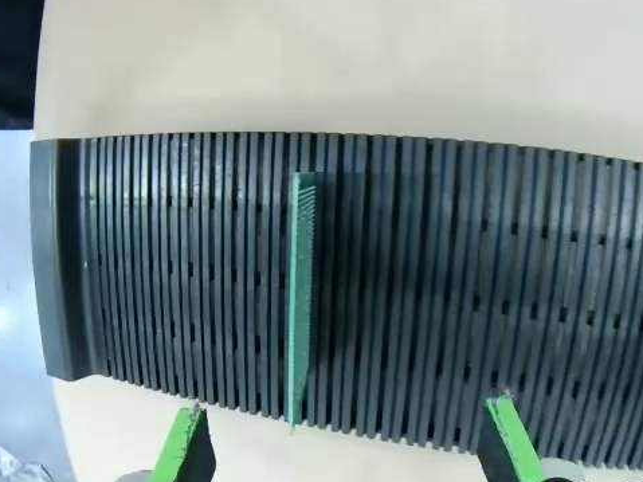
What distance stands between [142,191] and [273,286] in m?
0.110

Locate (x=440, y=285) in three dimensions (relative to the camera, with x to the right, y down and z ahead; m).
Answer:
(0.064, 0.024, 0.256)

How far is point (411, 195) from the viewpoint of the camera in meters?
0.257

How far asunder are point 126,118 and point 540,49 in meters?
0.279

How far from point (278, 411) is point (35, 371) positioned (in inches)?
69.48

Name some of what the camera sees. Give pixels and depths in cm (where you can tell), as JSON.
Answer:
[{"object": "PCB", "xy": [302, 298]}, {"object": "rack", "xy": [564, 298], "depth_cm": 23.7}]

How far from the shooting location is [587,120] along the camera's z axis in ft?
0.788

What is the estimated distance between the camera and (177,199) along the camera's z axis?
0.299 metres

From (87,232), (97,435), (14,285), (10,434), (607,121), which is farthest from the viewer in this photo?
(10,434)

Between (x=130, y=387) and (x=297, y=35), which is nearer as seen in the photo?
(x=297, y=35)

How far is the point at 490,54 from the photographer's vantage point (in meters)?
0.252

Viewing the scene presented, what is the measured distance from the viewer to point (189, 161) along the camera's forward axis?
11.60 inches

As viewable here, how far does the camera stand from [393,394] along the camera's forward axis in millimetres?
277

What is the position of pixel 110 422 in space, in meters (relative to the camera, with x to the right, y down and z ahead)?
(-0.183, 0.152, 0.371)

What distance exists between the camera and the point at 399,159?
258 mm

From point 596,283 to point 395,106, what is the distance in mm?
151

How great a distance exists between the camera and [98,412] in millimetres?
376

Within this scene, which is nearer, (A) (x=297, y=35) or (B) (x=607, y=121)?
(B) (x=607, y=121)
